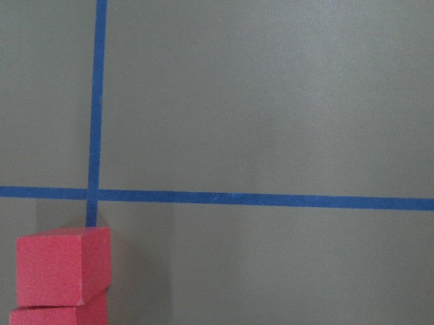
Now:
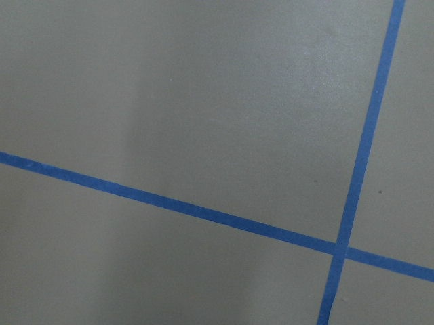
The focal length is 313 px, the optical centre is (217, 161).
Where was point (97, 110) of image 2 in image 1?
[265, 125]
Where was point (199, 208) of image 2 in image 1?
[403, 200]
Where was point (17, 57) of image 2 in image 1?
[165, 89]
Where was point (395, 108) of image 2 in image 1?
out of view
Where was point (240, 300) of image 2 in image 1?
out of view
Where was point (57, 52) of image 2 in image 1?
[206, 75]
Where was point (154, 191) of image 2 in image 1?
[350, 194]
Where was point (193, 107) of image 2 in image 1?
[367, 97]
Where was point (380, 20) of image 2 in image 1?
out of view
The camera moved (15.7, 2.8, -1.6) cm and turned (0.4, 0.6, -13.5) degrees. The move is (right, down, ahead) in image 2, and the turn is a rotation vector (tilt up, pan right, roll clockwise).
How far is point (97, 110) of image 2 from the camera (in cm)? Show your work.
Same point in image 1: (265, 125)
Lens distortion: small
With the camera's turn undone = (265, 125) rotated by (-0.4, -0.6, 13.5) degrees = (268, 139)
Shift in x = 268 − 97 = 171 px
Pixels from centre = 268 − 217 = 51 px
Depth = (focal length × move right − pixels from centre × move ahead) / shift = (313 × 15.7 − 51 × (-1.6)) / 171 = (4914.1 − (-81.6)) / 171 = 4995.7 / 171 = 29.2 cm
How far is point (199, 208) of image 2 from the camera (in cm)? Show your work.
Same point in image 1: (403, 200)
Lens distortion: small
With the camera's turn undone = (403, 200) rotated by (-0.4, -0.6, 13.5) degrees = (384, 244)
Shift in x = 384 − 199 = 185 px
Pixels from centre = 384 − 217 = 167 px
Depth = (focal length × move right − pixels from centre × move ahead) / shift = (313 × 15.7 − 167 × (-1.6)) / 185 = (4914.1 − (-267.2)) / 185 = 5181.3 / 185 = 28.0 cm
